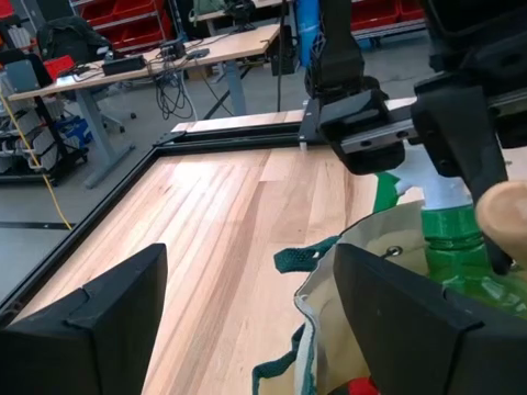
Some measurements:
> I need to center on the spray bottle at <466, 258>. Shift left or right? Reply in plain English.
To grasp the spray bottle at <466, 258>, the jaws have to slide right.
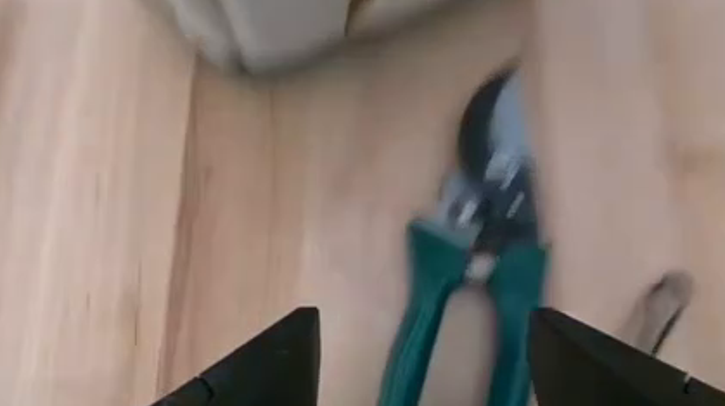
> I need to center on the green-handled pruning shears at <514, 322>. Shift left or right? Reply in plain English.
To grasp the green-handled pruning shears at <514, 322>, the jaws have to slide right.
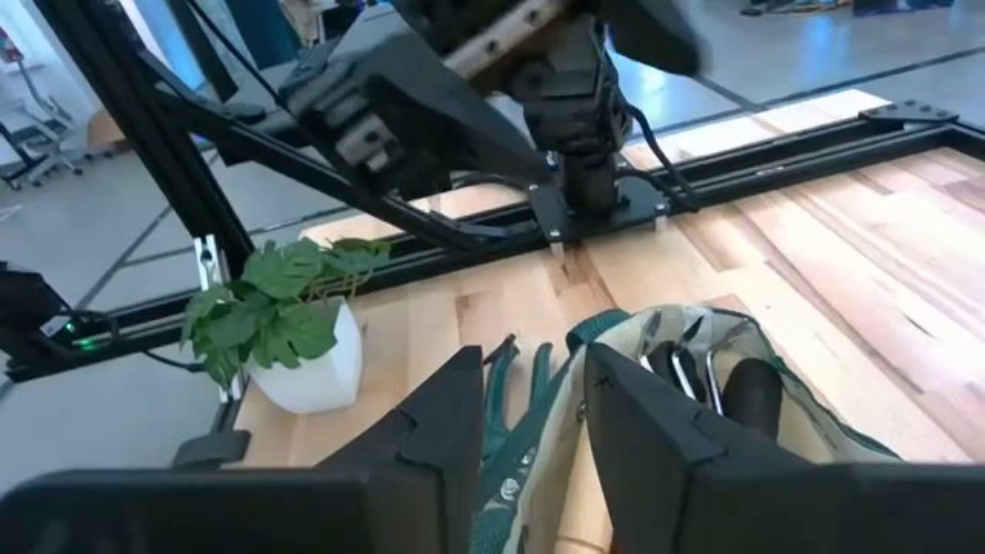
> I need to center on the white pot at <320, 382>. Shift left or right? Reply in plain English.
To grasp the white pot at <320, 382>, the jaws have to slide left.
